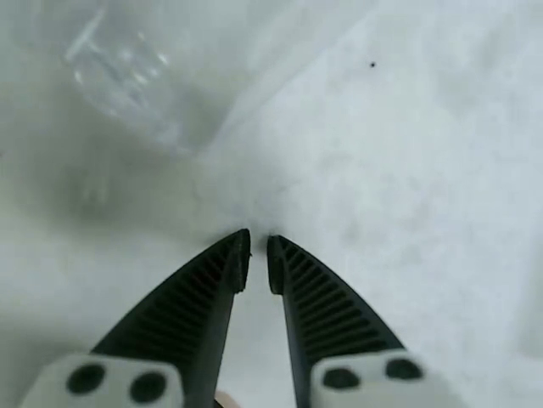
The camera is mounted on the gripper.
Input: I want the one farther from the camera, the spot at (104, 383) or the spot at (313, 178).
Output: The spot at (313, 178)
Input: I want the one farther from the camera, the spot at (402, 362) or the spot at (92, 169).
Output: The spot at (92, 169)
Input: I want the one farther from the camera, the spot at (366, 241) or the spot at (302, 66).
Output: The spot at (366, 241)
